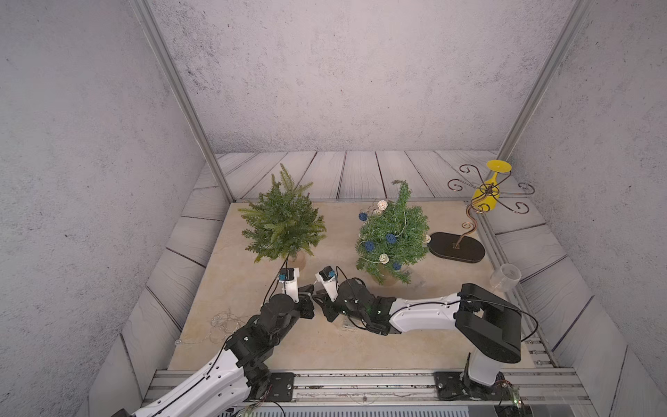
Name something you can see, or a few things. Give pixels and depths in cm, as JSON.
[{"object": "black scroll wire stand", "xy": [489, 194], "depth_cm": 82.3}, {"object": "aluminium front rail", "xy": [535, 389], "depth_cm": 77.3}, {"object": "yellow plastic goblet", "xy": [485, 197], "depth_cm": 83.9}, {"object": "clear plastic wine glass", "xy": [509, 274], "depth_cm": 78.1}]
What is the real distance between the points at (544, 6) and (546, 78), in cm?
20.2
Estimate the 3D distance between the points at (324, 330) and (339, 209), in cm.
54.9
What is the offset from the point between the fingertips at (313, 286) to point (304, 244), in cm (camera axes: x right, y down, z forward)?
-3.1, -12.4, 2.5
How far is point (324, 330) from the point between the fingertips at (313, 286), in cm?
17.5
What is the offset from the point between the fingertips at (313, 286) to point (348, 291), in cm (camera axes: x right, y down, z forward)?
10.1, -2.5, -14.5
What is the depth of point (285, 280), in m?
0.67
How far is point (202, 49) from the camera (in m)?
0.80
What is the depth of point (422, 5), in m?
0.73
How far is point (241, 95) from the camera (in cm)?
91.0
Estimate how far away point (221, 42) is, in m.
0.79
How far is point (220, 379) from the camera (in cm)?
51.0
